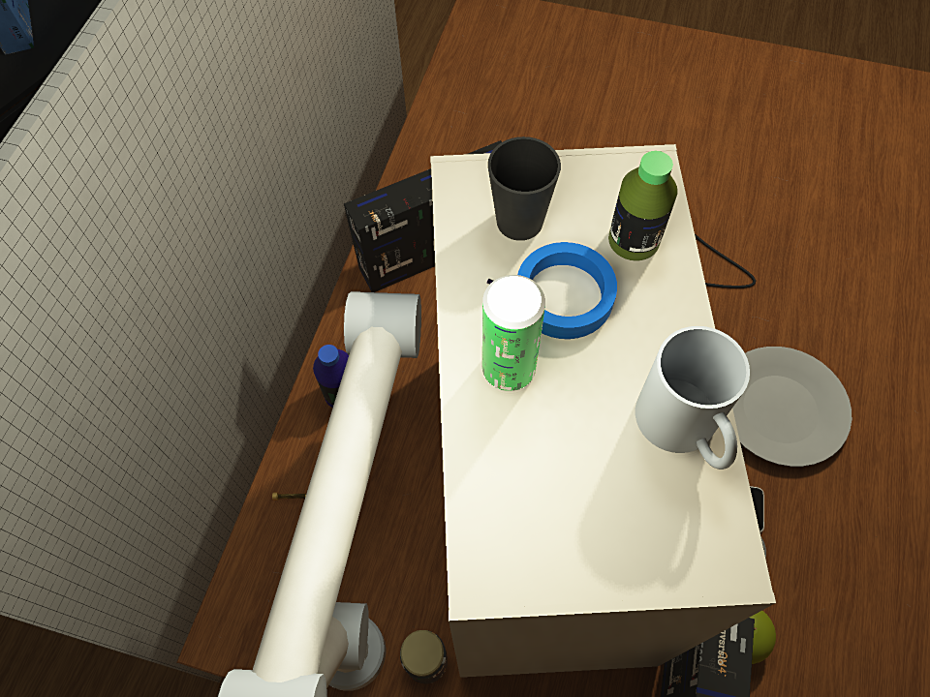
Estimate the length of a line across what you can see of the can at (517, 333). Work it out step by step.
Physical size ≈ 5.0 cm
Opposite edges: (482, 333), (541, 333)
Size in the image = 541 - 482 = 59 px
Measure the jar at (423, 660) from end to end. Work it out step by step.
Physical size ≈ 6.7 cm
Opposite edges: (423, 630), (423, 682)
Size in the image = 682 - 630 = 52 px
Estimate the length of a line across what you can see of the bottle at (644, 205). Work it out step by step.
Physical size ≈ 5.1 cm
Opposite edges: (618, 197), (669, 213)
Size in the image = √((669 - 618)² + (213 - 197)²) = 53 px
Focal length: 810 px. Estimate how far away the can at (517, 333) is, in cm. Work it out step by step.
Distance = focal length × physical size / size in the image = 810 × 5.0 / 59 = 68.6 cm
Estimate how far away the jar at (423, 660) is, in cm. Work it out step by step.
Distance = focal length × physical size / size in the image = 810 × 6.7 / 52 = 104.4 cm
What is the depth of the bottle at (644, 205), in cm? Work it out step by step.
Distance = focal length × physical size / size in the image = 810 × 5.1 / 53 = 77.9 cm
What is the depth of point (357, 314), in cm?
94.3
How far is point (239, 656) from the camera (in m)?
1.156
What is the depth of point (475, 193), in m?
0.896
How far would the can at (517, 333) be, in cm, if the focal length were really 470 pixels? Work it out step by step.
Distance = focal length × physical size / size in the image = 470 × 5.0 / 59 = 39.8 cm
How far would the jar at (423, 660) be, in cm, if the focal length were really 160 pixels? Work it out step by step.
Distance = focal length × physical size / size in the image = 160 × 6.7 / 52 = 20.6 cm
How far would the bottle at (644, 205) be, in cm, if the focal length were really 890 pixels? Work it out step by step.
Distance = focal length × physical size / size in the image = 890 × 5.1 / 53 = 85.6 cm
